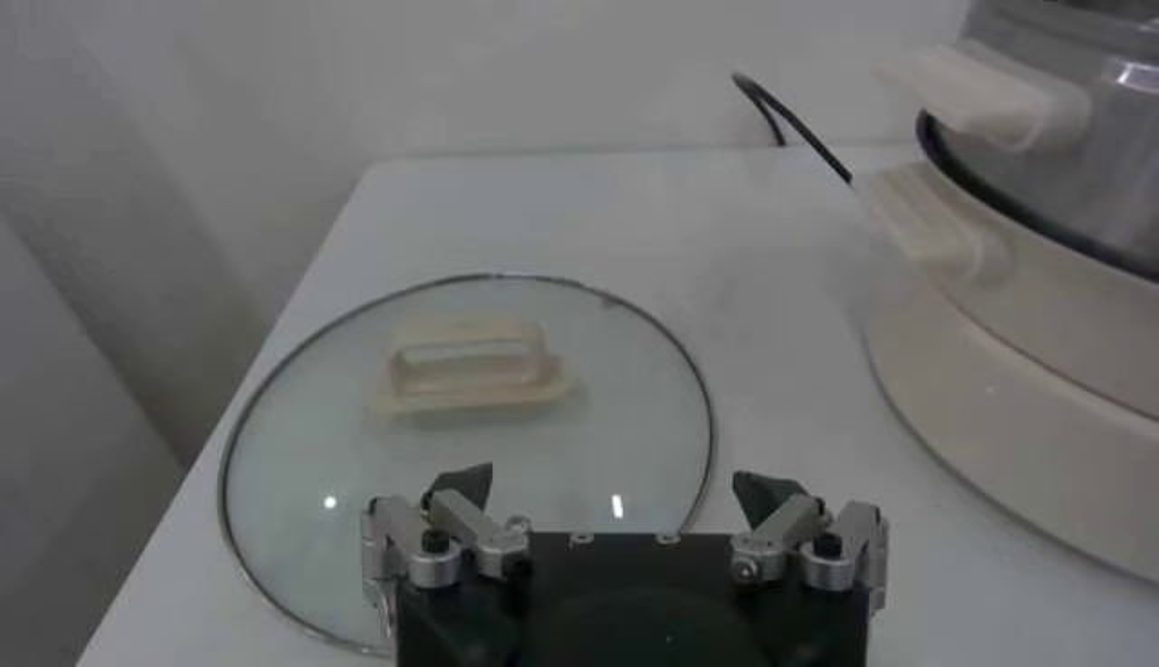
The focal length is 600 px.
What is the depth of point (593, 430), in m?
0.34
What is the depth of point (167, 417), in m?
0.86
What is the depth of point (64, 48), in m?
0.55
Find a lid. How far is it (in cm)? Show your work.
Position in the image: (513, 372)
Edge pixels: (227, 538), (683, 351)
Size in pixels = sqrt((683 - 227)**2 + (538 - 351)**2) = 493 px
True size ~ 27.8 cm
Distance = focal length * true size / size in pixels = 600 * 27.8 / 493 = 33.8 cm
